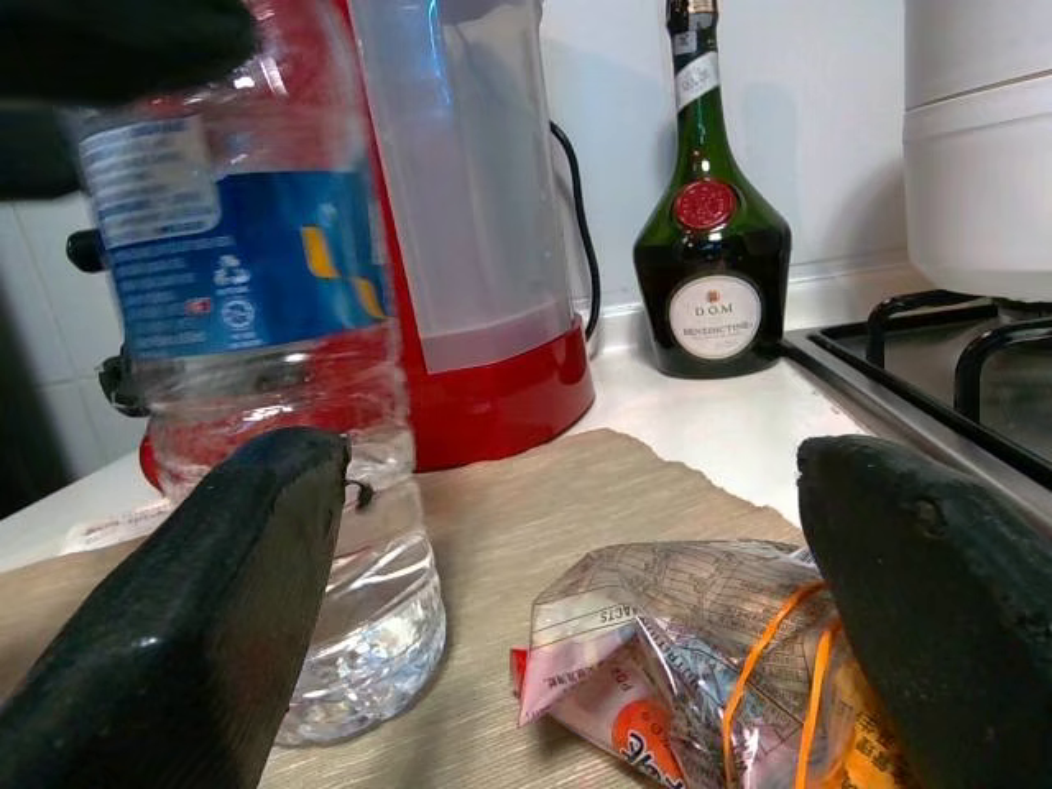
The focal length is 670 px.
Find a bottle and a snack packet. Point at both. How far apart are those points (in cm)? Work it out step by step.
Bottle: at (232, 184), depth ≈ 12.6 cm
Snack packet: at (696, 658), depth ≈ 11.5 cm
Offset across the image ≈ 12.0 cm
Depth offset = 12.6 - 11.5 = 1.1 cm
Total distance = sqrt(offset across the image^2 + depth offset^2) = sqrt(12.0^2 + 1.1^2) = 12.1 cm
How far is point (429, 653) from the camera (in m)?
0.18
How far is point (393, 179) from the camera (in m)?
0.31
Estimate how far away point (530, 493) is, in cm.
30.3
